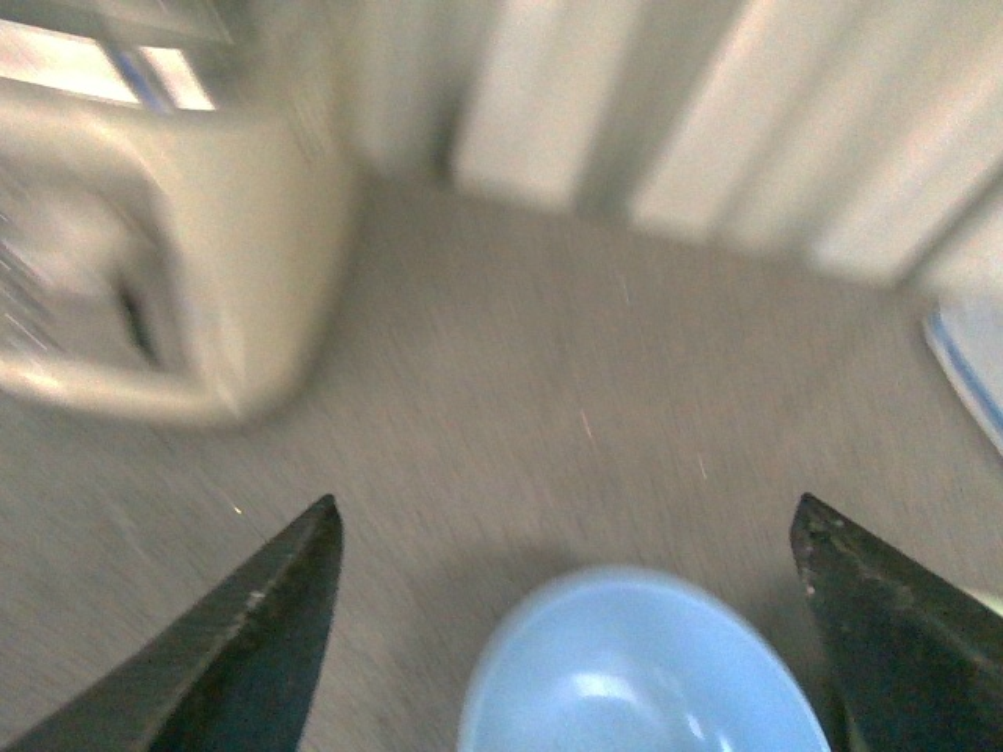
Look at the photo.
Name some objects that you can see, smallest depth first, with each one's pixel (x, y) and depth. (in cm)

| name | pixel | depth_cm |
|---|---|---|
| light blue bowl | [597, 660] | 25.3 |
| white curtain | [853, 138] | 47.7 |

